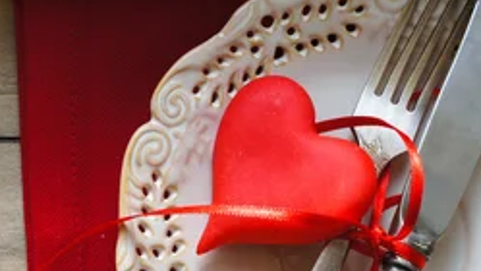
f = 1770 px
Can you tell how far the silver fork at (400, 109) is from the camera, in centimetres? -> 61.2
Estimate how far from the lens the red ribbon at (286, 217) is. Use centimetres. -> 59.6
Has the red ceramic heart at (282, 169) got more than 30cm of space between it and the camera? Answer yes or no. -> yes
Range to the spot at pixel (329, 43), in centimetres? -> 62.7
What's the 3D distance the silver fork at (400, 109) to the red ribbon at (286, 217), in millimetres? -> 59
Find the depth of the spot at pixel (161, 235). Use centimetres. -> 61.8
